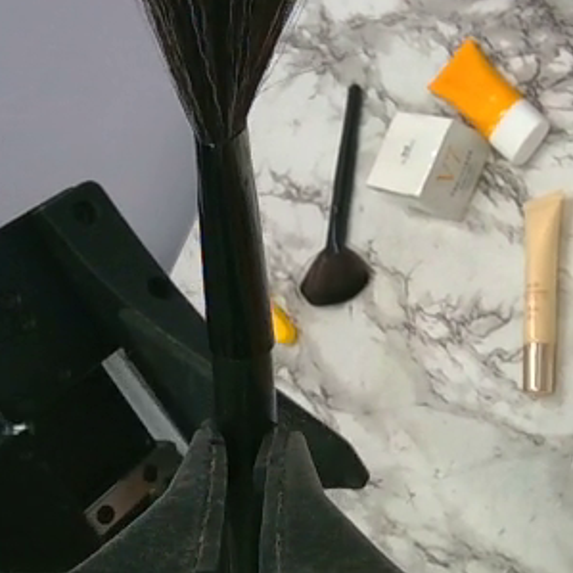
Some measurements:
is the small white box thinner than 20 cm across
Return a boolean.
True

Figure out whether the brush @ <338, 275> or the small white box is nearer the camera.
The small white box.

